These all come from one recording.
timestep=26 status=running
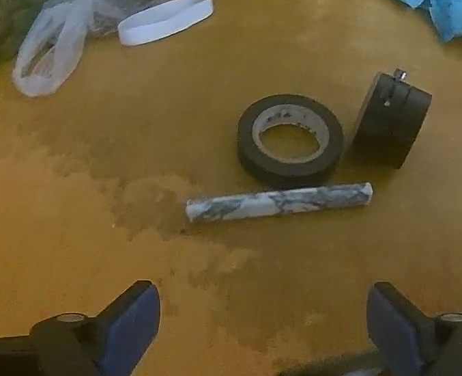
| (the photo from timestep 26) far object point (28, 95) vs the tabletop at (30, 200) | point (28, 95) |
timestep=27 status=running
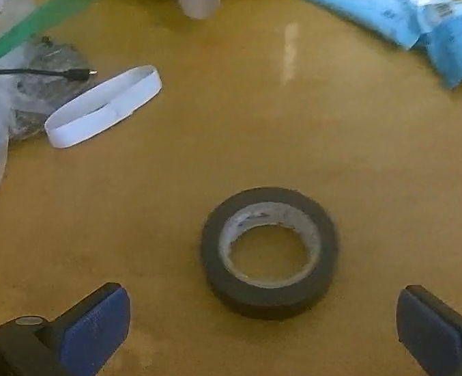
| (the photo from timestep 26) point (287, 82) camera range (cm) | 39.5 |
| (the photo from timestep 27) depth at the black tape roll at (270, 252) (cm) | 27.9 |
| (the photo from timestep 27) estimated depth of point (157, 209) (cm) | 30.1 |
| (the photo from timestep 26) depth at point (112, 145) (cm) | 35.9 |
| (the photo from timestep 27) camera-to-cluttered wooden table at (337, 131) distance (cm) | 33.2 |
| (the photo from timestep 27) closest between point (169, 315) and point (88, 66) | point (169, 315) |
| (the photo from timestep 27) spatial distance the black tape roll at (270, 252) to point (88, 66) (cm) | 21.0 |
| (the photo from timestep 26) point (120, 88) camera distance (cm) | 39.0 |
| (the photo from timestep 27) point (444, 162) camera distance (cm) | 31.1 |
